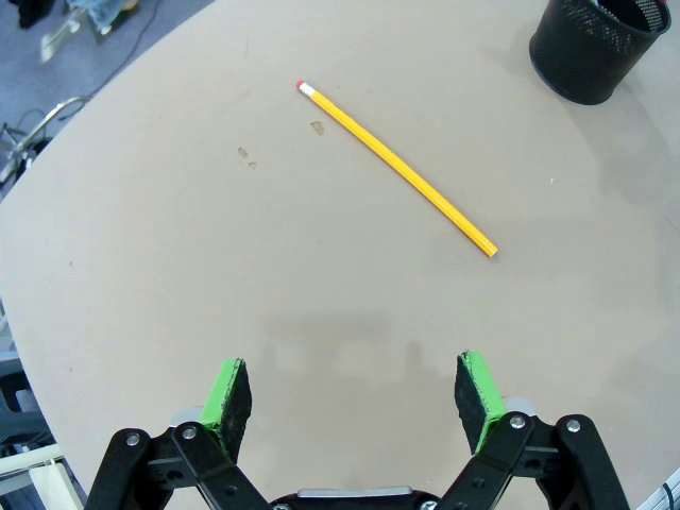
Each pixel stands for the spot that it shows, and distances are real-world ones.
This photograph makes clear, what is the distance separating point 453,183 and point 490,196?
26mm

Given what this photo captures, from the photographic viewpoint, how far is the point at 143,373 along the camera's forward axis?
0.851 feet

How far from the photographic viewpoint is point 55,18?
160.7cm

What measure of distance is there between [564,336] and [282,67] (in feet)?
0.933

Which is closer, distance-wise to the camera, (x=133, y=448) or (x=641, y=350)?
(x=133, y=448)

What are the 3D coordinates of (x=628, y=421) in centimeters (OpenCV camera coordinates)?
(20.7, 11.5, 20.4)

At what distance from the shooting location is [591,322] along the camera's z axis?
219 millimetres

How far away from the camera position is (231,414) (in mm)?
111

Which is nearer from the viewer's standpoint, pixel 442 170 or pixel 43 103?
pixel 442 170

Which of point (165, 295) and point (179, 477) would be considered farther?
point (165, 295)

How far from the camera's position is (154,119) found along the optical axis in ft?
0.941

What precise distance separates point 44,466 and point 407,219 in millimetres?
1218

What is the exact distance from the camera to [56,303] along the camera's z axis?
281 mm

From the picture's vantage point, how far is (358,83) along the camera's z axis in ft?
0.865

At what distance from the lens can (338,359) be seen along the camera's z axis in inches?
9.47

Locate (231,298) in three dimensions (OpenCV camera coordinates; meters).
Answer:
(-0.074, 0.026, 0.256)

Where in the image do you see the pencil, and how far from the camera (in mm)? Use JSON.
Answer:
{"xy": [397, 165], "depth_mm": 247}

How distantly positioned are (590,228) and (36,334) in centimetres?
47.3
